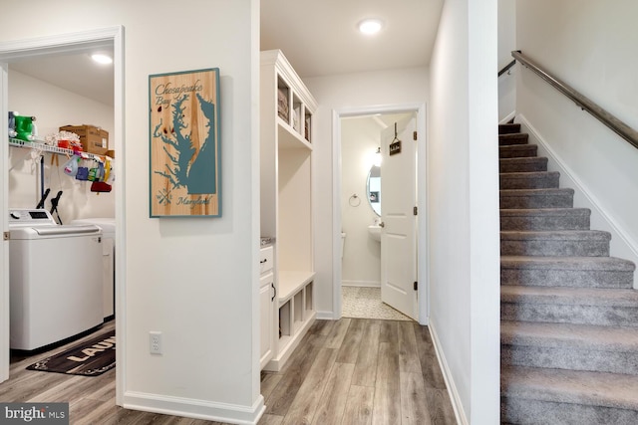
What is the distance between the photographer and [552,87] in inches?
114

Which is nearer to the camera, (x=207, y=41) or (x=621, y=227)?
(x=207, y=41)

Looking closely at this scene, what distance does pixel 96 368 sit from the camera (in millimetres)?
2268

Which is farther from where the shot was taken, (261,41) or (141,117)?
(261,41)

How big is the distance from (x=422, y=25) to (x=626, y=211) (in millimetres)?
1854

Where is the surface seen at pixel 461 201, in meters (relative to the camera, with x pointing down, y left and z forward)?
(-0.05, -0.71, 1.66)

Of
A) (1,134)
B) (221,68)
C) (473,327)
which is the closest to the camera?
(473,327)

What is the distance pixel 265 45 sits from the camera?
9.17ft

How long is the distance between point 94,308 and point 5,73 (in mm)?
1976

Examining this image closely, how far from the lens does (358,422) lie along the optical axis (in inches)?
65.5

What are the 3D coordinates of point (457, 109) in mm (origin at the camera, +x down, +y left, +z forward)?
(-541, -728, 1759)

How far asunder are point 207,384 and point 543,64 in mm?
3771

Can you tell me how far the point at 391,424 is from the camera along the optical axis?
164 cm

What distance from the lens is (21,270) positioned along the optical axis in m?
2.51

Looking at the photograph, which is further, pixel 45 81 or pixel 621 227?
pixel 45 81

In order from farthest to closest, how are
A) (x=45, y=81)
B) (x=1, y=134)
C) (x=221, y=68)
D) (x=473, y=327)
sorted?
(x=45, y=81) > (x=1, y=134) > (x=221, y=68) > (x=473, y=327)

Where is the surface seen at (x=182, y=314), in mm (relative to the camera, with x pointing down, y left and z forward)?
(528, 707, 1733)

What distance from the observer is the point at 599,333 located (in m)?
1.77

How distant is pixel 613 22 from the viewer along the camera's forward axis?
2.12m

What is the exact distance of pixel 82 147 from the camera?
11.1 feet

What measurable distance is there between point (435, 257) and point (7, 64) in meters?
3.30

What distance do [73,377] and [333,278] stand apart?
214 cm

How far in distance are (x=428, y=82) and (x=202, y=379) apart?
3.04 meters
